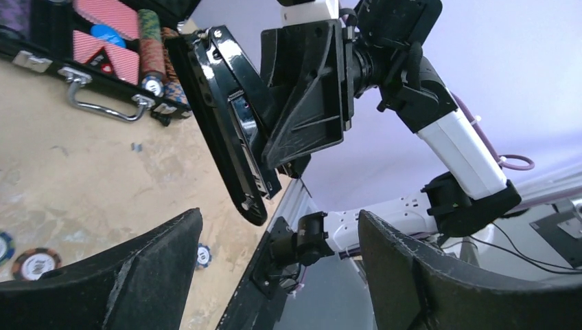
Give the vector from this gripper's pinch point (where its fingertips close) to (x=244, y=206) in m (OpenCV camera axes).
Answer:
(-0.033, 0.007, 0.090)

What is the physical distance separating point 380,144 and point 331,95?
576mm

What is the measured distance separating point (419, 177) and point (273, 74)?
26.21 inches

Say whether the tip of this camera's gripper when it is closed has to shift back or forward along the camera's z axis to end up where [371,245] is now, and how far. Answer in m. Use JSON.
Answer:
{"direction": "back", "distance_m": 0.026}

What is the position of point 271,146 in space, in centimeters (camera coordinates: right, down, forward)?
(-1.8, -1.6, 22.1)

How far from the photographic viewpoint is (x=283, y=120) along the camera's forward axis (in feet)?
0.741

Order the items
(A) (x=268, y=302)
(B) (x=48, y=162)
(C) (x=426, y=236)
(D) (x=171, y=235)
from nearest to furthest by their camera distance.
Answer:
(D) (x=171, y=235) < (B) (x=48, y=162) < (C) (x=426, y=236) < (A) (x=268, y=302)

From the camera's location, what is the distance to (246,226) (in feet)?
2.026

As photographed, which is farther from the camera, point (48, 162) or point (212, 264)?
point (212, 264)

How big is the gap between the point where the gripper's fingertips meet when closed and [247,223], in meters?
0.492

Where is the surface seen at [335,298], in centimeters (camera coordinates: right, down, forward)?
(10.9, 35.9, 81.0)

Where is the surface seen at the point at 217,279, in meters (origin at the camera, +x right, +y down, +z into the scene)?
(-0.133, 0.190, 0.499)

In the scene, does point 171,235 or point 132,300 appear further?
point 171,235

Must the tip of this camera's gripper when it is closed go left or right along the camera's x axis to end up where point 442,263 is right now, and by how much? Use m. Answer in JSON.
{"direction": "right", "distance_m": 0.049}

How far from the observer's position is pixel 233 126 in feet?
0.658

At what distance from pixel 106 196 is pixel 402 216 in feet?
1.490

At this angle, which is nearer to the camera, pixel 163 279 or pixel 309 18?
pixel 163 279

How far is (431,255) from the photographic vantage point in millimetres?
89

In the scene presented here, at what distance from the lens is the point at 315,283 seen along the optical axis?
74.9 cm

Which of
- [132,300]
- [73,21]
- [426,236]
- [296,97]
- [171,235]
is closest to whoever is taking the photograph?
[132,300]

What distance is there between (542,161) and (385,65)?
692mm

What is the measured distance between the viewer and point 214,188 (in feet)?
1.884

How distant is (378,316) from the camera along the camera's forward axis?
0.113 meters

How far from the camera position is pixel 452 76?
693mm

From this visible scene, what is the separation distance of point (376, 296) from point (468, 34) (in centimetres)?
72.4

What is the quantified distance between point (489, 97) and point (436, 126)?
0.458m

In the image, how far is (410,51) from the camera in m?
0.300
